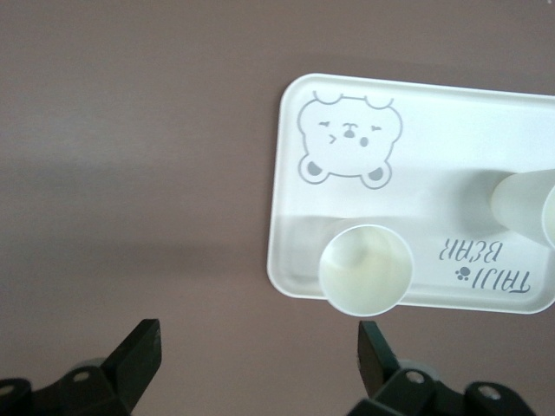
### The tray near (x=411, y=158): how far in front of the fingers, along the direction the hand points? Roughly is fine.
18 centimeters

### Going 7 centimeters along the direction the fingers point: short of the cup near (x=523, y=199) still? (yes/no)
yes

### Which way to the cup near (x=523, y=199) from the tool tip, left or right?
right

